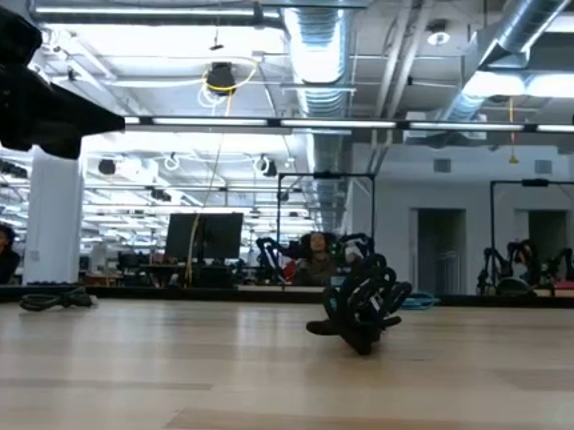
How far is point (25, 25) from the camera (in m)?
0.38
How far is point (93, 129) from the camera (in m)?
0.38
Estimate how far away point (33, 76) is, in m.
0.35
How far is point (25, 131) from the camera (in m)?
0.35
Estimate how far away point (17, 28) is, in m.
0.37
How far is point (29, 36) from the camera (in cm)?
38.7
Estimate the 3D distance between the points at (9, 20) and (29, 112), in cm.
7.4
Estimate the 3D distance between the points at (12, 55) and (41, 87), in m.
0.06
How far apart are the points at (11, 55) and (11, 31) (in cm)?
2.2
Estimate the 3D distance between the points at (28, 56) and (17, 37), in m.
0.02
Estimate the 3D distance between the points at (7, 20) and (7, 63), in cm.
4.0
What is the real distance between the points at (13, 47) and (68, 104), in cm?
7.3
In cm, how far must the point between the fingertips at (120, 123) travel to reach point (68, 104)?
4.1
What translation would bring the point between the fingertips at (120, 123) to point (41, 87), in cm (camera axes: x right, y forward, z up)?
-5.0, -3.1, 2.1
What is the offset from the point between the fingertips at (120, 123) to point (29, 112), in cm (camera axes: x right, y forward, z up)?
-6.0, -3.1, 0.0
